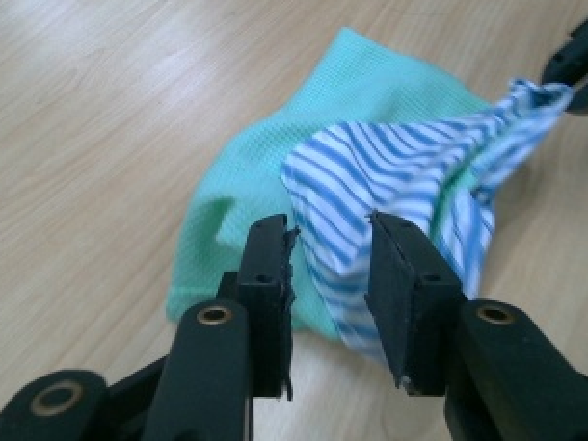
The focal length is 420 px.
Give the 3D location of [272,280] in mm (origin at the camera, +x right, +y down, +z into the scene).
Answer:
(-4, 11, 77)

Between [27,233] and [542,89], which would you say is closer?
[542,89]

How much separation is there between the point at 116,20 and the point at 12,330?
9.27 inches

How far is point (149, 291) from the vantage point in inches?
7.56

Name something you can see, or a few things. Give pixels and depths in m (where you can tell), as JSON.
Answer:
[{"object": "striped cloth", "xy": [380, 176], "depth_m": 0.172}, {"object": "green cloth", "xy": [265, 176]}]

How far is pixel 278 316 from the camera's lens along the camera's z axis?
0.076 meters

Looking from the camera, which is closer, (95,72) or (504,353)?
(504,353)

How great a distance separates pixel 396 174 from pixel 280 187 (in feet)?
0.157

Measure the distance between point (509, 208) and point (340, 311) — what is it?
10.0 centimetres

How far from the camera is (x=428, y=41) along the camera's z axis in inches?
10.25

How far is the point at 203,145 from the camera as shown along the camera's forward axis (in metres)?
0.236

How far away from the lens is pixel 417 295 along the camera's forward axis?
2.91 inches

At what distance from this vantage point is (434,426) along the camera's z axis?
151 mm

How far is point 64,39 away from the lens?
0.307 metres

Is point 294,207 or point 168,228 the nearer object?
point 294,207

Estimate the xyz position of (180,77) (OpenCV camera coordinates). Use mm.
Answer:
(-73, -92, 269)

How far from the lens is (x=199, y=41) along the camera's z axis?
28.7 centimetres

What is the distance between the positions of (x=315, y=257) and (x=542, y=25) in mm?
218
